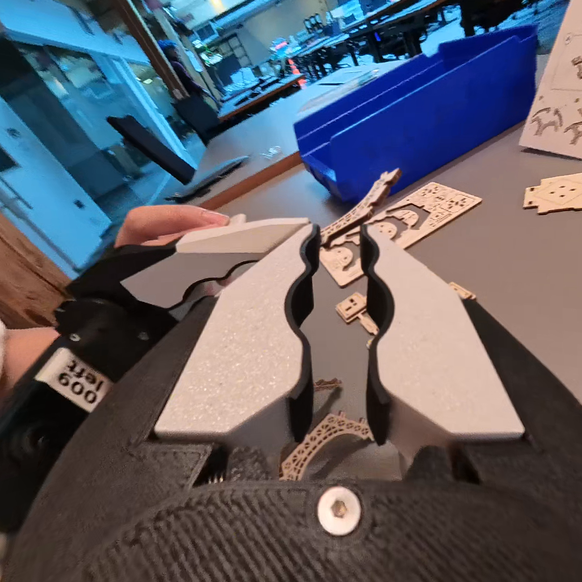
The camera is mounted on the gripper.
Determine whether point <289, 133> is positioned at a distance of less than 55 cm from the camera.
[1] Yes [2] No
2
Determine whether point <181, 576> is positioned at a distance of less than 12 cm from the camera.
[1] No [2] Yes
2
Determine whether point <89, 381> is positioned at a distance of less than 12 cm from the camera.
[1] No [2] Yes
1
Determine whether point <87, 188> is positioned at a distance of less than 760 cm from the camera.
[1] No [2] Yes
2
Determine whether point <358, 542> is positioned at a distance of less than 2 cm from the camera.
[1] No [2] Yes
1
